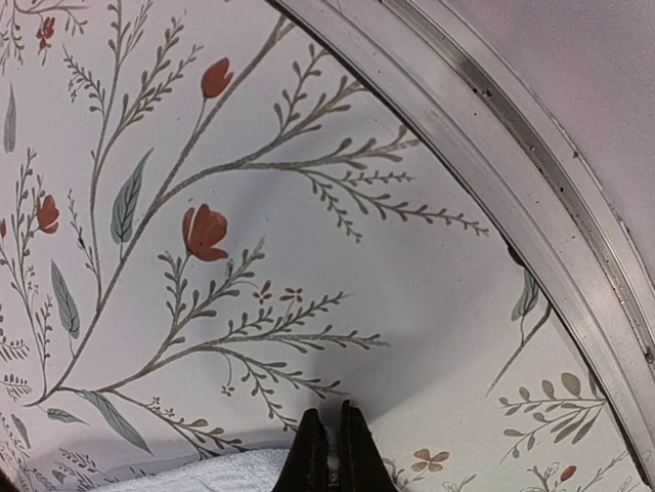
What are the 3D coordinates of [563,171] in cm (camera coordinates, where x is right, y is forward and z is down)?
(9.1, 11.3, -2.8)

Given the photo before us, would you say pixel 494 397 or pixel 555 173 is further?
pixel 555 173

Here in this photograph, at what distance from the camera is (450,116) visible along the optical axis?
117mm

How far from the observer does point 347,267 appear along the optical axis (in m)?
0.09

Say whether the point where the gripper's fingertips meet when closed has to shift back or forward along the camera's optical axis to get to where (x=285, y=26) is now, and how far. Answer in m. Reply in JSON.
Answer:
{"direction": "back", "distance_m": 0.017}

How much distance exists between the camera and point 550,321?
7.9 centimetres

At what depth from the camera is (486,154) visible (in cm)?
11.8

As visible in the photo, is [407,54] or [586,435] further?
[407,54]

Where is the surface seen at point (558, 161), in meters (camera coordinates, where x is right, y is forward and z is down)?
(0.089, 0.113, -0.032)

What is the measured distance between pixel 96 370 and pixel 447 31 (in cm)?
18.9

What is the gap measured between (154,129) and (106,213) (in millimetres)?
32

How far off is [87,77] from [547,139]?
16.8 cm

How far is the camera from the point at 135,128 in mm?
89

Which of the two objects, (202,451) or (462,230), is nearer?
(462,230)

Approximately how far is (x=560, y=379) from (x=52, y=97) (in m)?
0.19

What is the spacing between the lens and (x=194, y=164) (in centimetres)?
8.8

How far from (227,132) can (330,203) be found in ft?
0.11

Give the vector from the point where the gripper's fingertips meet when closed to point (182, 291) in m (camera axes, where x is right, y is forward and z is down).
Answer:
(-0.044, 0.002, -0.038)

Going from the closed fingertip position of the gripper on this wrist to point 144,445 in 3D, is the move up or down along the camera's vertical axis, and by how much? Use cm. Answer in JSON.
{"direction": "down", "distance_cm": 3.2}

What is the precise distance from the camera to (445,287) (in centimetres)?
8.2

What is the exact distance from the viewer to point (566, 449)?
0.276 feet

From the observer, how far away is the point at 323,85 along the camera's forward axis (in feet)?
0.26

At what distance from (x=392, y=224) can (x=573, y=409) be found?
83 mm

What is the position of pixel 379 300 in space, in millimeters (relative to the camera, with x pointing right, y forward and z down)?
(12, 86, 14)

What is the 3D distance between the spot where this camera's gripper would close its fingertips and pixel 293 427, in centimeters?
1.4
